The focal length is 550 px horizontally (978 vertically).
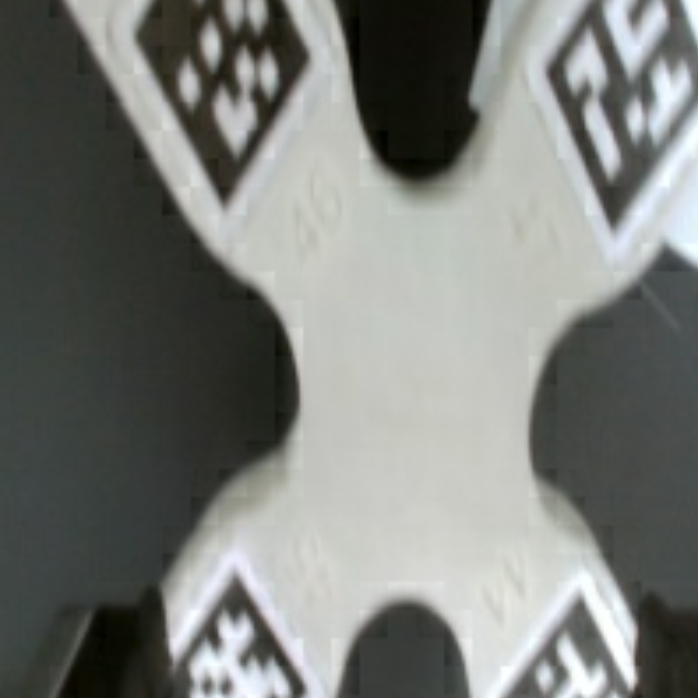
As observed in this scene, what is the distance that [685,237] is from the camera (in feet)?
0.440

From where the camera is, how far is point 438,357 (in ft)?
0.310

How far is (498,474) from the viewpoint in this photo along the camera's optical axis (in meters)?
0.098

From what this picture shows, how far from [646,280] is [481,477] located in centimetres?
6.7

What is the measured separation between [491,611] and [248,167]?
0.063 metres

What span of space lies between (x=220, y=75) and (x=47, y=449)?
0.293 feet

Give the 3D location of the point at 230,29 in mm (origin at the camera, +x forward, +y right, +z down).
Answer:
(85, -18, -27)

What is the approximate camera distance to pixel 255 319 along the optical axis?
0.138 meters

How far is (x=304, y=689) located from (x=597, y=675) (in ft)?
0.184

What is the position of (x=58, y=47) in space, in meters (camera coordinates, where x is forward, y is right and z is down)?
(0.127, -0.065, -0.038)

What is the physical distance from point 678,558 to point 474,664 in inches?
3.10

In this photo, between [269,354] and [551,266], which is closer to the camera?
[551,266]

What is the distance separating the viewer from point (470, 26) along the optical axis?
0.415 ft

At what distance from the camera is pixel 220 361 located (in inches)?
5.51

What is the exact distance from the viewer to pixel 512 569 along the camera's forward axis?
0.334 ft

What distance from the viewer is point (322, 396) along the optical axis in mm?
95

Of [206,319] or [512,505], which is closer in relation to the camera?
[512,505]

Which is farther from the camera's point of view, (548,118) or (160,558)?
(160,558)

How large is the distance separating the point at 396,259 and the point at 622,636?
2.37 inches

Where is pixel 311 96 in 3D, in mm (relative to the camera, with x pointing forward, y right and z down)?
(87, -6, -22)

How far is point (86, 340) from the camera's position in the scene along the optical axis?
0.139 metres
